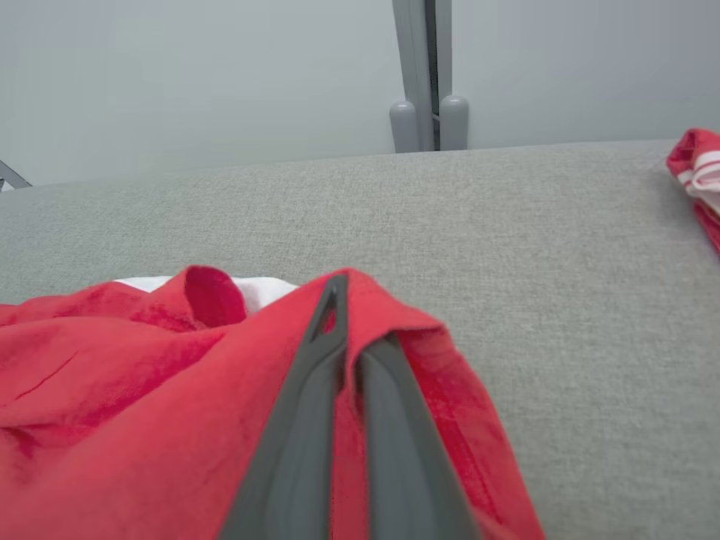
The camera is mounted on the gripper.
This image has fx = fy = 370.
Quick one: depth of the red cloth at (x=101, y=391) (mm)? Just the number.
148
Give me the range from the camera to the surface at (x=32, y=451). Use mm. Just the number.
153
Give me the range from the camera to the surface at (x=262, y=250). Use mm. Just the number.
247
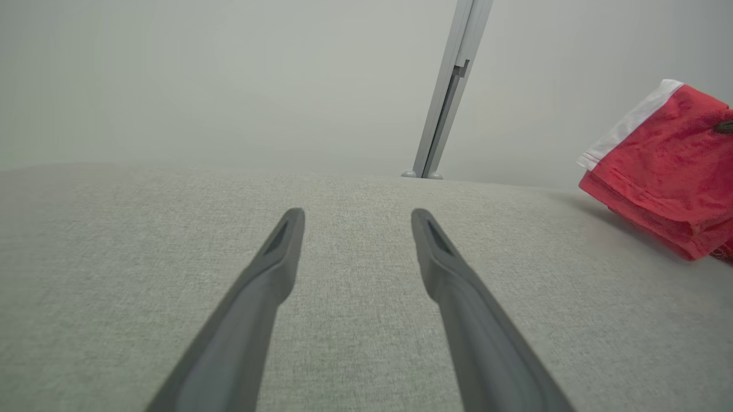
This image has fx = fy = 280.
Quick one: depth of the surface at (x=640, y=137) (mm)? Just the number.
333
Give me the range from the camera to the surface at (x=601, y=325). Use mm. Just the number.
193
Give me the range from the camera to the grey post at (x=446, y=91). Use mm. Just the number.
617
